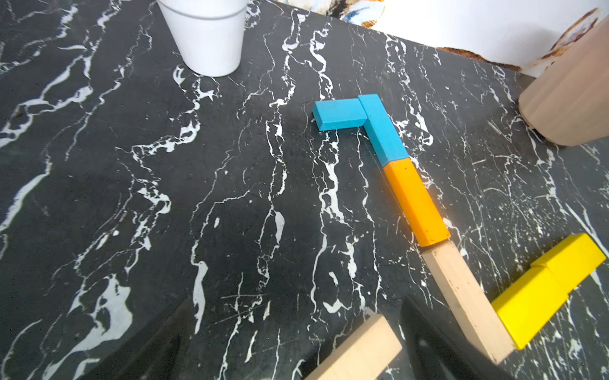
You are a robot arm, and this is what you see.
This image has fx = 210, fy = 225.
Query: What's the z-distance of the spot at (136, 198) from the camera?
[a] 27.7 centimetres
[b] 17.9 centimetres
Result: [b] 17.9 centimetres
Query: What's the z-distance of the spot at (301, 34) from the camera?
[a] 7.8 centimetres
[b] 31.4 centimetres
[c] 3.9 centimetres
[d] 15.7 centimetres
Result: [b] 31.4 centimetres
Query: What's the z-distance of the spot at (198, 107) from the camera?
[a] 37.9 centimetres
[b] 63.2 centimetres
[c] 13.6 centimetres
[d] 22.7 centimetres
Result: [d] 22.7 centimetres
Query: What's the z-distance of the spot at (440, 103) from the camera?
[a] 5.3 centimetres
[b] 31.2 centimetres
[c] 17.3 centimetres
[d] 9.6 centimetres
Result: [b] 31.2 centimetres
